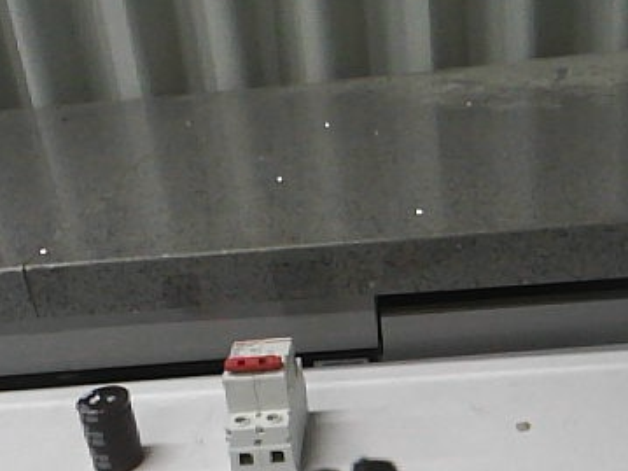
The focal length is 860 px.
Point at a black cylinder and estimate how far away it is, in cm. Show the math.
Pixel: (102, 408)
Edge pixels: (86, 437), (135, 424)
Span in the image = sqrt((135 - 86)**2 + (437 - 424)**2) = 51 px
Actual span ~ 2.8 cm
Depth = focal length * actual span / span in the image = 860 * 2.8 / 51 = 47.2 cm
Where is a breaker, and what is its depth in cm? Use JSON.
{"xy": [266, 391], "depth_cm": 47.4}
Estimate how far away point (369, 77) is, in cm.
107.0
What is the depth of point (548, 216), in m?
0.560
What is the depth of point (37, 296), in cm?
57.6
